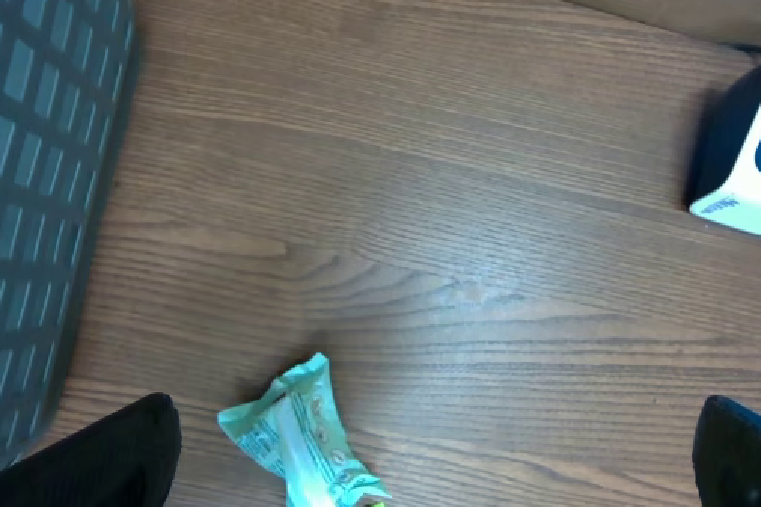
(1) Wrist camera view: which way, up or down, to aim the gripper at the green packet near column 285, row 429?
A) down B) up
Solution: A
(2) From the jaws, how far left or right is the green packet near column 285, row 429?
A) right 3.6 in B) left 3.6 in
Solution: B
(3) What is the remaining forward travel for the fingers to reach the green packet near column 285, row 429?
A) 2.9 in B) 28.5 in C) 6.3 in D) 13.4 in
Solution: C
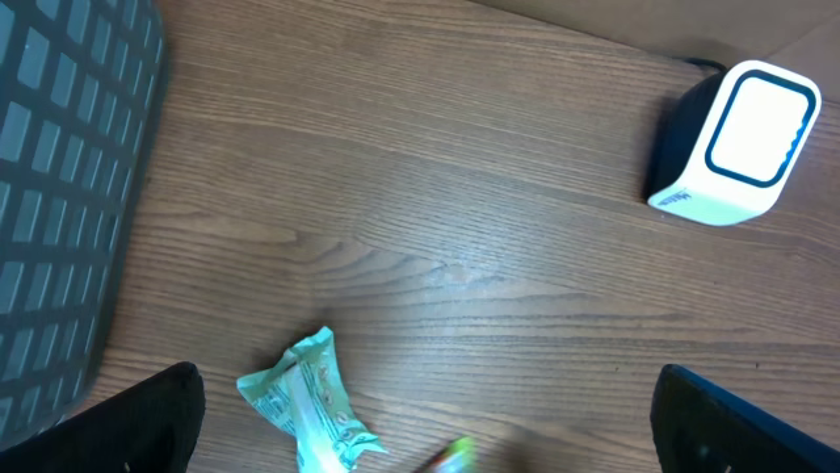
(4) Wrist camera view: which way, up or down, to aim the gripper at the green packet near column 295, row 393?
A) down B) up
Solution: A
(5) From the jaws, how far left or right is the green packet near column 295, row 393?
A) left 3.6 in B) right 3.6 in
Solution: A
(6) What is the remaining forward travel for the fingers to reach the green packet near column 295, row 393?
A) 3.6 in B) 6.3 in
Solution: B
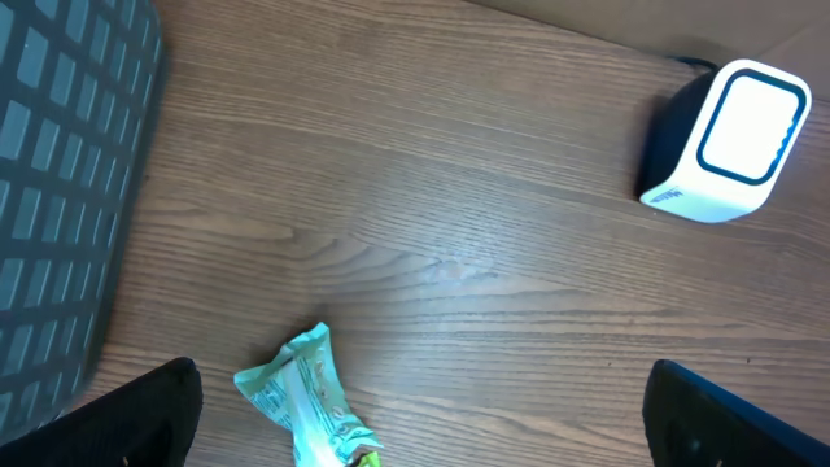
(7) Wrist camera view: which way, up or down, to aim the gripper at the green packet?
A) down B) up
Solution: A
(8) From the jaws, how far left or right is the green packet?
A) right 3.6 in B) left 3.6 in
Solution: B
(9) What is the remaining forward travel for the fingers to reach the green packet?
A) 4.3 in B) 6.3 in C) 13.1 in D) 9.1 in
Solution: B
